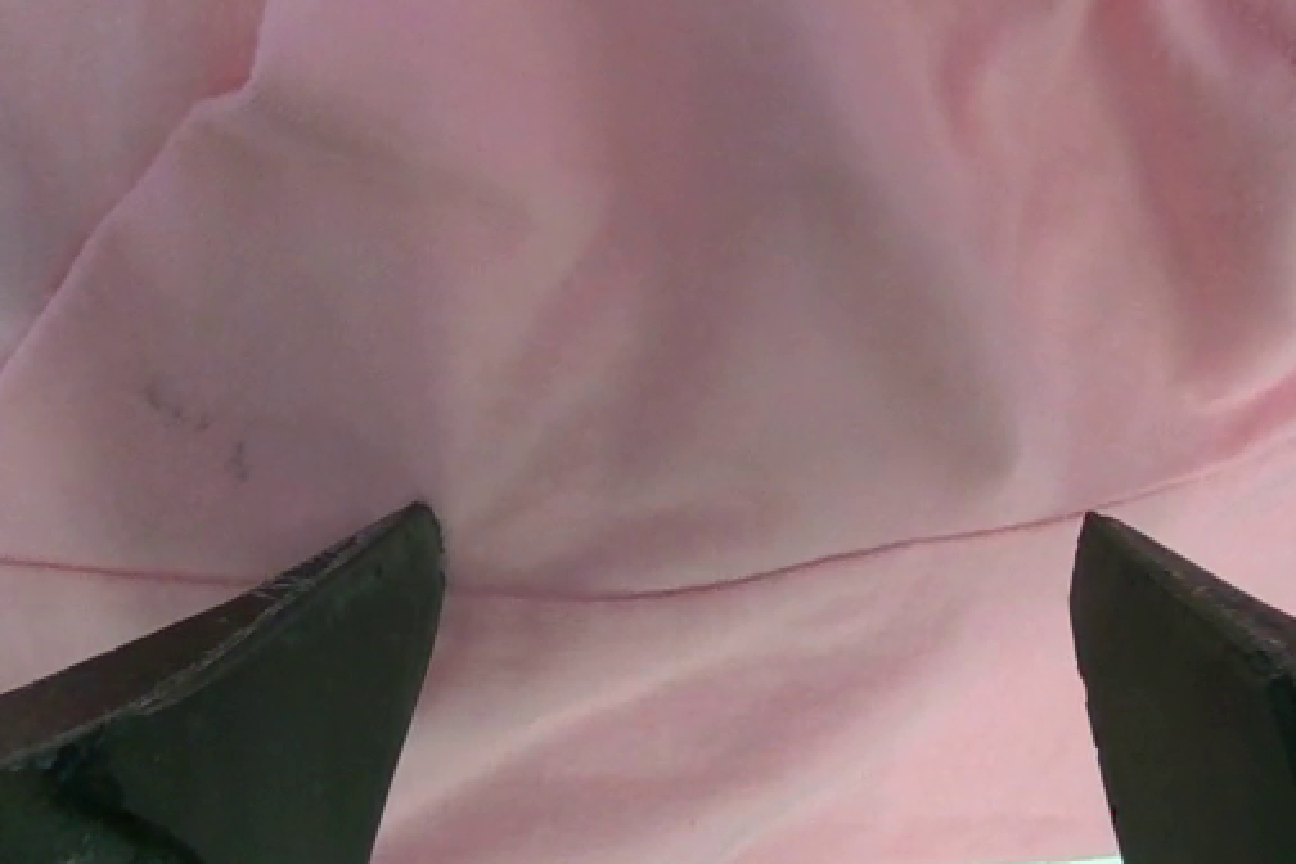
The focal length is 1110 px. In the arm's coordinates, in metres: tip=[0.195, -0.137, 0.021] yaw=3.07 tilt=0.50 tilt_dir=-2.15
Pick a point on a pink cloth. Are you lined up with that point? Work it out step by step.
Pink cloth: pixel (795, 181)
Going straight down, the gripper lands at: (730, 502)
Offset right in the image ≈ 0.009 m
Offset up in the image ≈ 0.046 m
Image right, in the arm's axes = (cos(yaw), sin(yaw)) = (cos(3.07), sin(3.07)) = (-0.997, 0.072)
Image up, in the arm's axes = (-sin(yaw), cos(yaw)) = (-0.072, -0.997)
Move = offset right × image right + offset up × image up = 0.009 × (-0.997, 0.072) + 0.046 × (-0.072, -0.997) = (-0.012, -0.045) m
Goal = tip + move = (0.195, -0.137) + (-0.012, -0.045) = (0.183, -0.182) m
Distance to move = √((-0.012)² + (-0.045)²) = 0.047 m
Lined up (within 0.02 m)? 0.047 ≥ 0.02, so no
